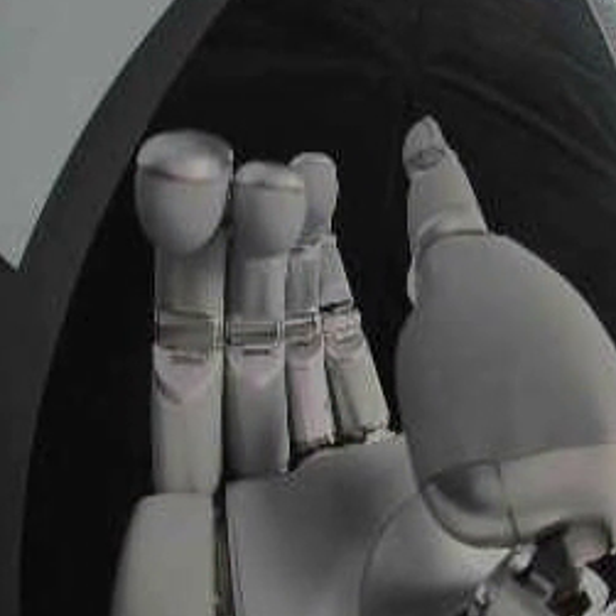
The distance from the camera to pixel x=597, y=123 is 89 cm.
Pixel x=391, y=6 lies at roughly 88 cm from the camera.
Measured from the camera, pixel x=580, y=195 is 79 cm away.
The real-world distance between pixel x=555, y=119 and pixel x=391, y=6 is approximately 68 cm.
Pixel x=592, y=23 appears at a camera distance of 110 cm.
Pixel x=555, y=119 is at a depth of 86 cm.
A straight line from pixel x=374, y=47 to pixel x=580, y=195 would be 78 cm long.
